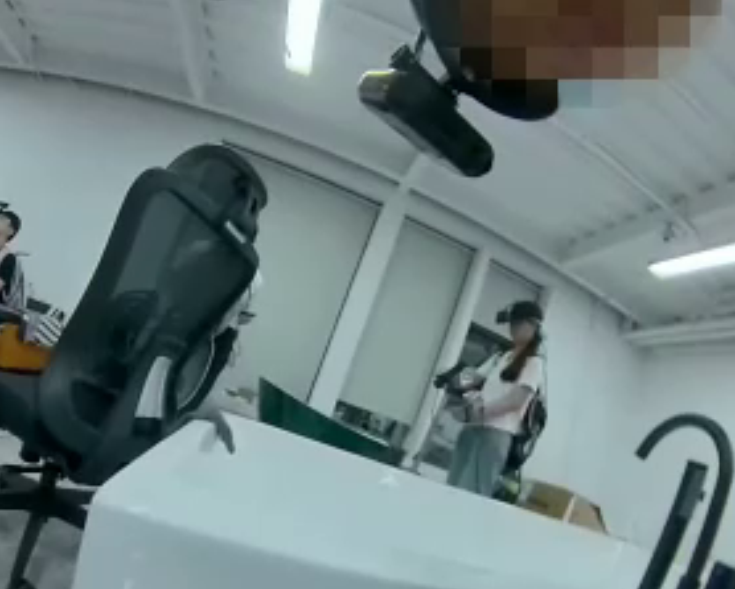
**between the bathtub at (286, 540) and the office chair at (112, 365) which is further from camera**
I'd go with the office chair.

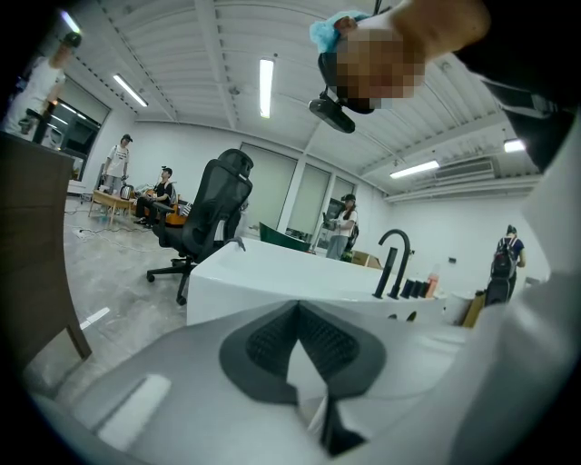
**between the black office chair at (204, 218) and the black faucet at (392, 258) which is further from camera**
I'd go with the black office chair.

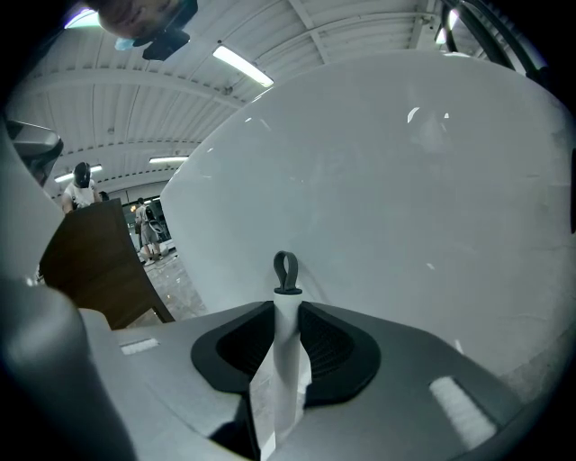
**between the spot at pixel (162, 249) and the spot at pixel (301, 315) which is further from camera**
I'd go with the spot at pixel (162, 249).

